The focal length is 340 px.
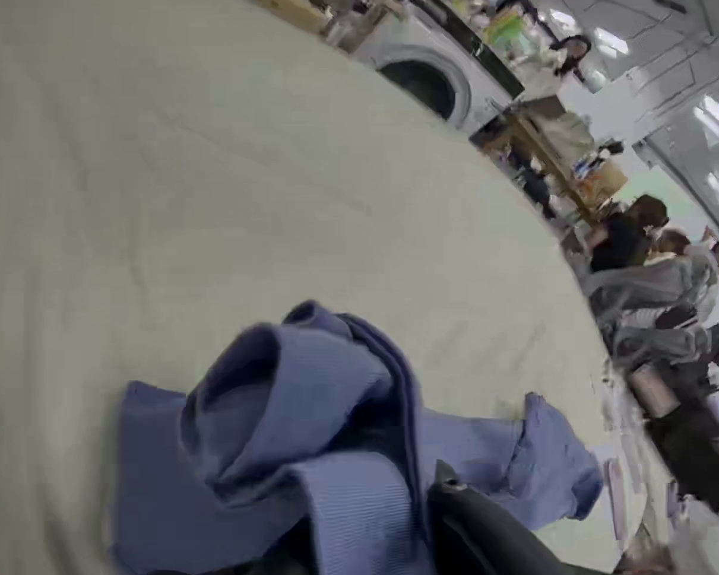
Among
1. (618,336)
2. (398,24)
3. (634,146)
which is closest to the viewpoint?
(398,24)

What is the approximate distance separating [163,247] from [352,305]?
0.479 feet

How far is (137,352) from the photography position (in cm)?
15.0

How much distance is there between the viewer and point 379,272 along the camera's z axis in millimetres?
311

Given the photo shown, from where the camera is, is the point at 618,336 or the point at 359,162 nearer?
the point at 359,162

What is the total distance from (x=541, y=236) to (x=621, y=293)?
0.714 meters

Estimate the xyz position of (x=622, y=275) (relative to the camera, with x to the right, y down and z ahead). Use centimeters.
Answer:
(117.6, -7.9, 121.4)

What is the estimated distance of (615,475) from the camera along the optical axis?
478 millimetres

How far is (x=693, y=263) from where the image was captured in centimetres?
96.6

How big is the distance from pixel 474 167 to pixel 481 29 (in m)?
0.601

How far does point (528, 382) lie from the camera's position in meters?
0.403

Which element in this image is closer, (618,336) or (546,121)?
(546,121)

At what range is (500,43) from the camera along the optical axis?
3.047ft

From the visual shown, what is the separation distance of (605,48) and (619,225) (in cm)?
746.0

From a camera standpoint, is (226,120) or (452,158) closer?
(226,120)

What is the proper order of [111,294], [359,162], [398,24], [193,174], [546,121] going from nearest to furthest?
1. [111,294]
2. [193,174]
3. [359,162]
4. [398,24]
5. [546,121]

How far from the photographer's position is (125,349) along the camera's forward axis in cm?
14.7

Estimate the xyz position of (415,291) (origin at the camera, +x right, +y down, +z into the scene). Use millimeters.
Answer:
(56, 3, 334)

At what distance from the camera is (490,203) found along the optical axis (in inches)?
27.34

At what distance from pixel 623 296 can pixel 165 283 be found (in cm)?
167.1

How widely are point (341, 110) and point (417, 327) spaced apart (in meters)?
0.333

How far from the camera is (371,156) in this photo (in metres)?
0.424

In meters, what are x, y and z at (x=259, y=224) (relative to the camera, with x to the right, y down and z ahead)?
(-0.075, -0.047, 0.247)
